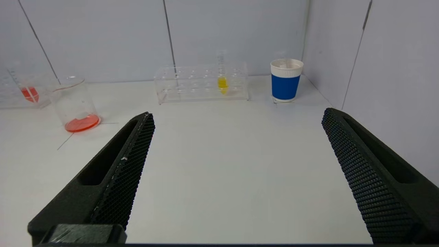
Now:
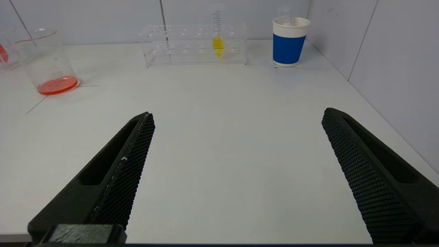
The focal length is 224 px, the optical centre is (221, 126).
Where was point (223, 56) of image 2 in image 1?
[227, 94]
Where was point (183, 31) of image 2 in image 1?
[191, 71]
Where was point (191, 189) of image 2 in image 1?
[201, 216]
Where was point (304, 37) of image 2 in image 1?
[298, 77]
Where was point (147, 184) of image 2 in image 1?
[163, 213]
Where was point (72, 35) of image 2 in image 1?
[93, 76]
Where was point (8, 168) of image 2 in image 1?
[44, 199]
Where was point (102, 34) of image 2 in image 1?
[119, 75]
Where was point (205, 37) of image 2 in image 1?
[211, 75]
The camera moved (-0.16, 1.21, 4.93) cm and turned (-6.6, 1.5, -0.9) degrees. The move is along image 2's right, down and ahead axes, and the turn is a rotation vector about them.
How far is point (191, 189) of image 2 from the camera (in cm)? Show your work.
Same point in image 1: (201, 216)
Lens distortion: small
Without the rotation = (201, 216) rotated by (6.6, -1.5, 0.9) degrees = (195, 187)
Shift in x = 195 - 191 = 4 px, too small to triangulate
Estimated depth ≈ 25.5 cm
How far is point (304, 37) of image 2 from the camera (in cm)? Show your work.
Same point in image 1: (298, 77)
Lens distortion: small
Without the rotation = (298, 77) rotated by (6.6, -1.5, 0.9) degrees = (295, 51)
Shift in y = 51 - 37 = 14 px
Pixels from centre = 51 - 126 = -75 px
Depth = (focal length · move down - pixels from centre · move ahead) / shift = (224 · 1.21 - (-75) · 4.93) / 14 = (271.04 - (-369.75)) / 14 = 640.79 / 14 = 45.8 cm
